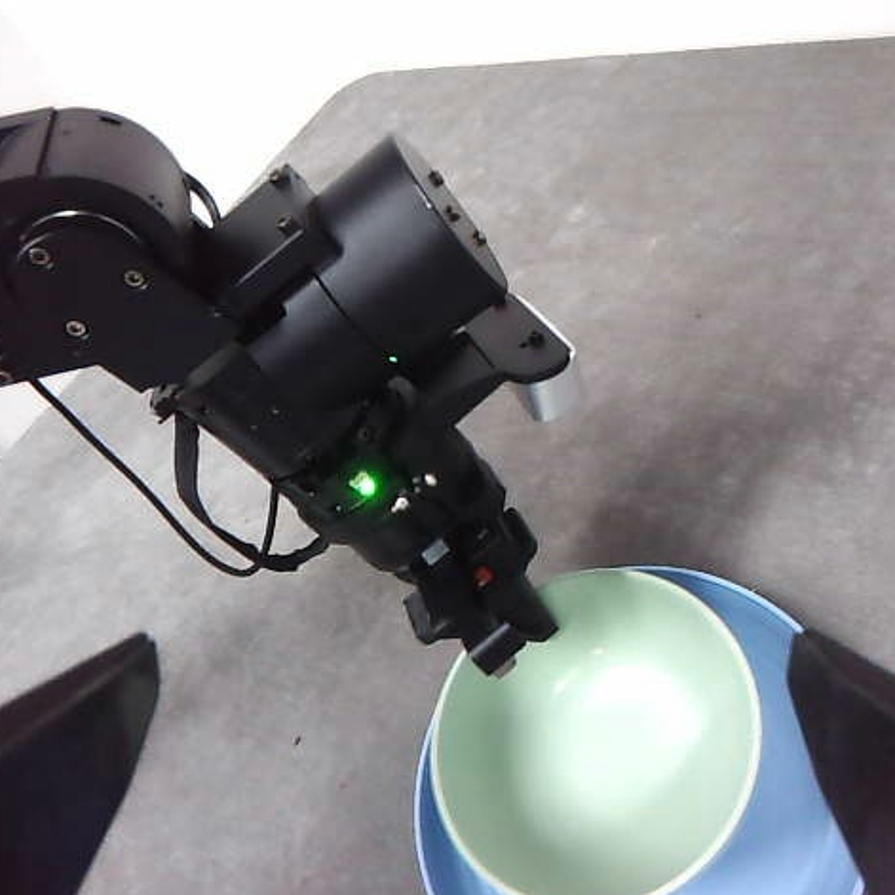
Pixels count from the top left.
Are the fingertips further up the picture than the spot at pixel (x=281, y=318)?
no
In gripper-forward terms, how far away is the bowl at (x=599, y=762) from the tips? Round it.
21 centimetres
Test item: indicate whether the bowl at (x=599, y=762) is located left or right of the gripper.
right
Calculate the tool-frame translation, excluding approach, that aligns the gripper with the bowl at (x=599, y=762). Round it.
6 centimetres right and 20 centimetres down
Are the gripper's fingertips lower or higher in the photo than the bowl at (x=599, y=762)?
higher
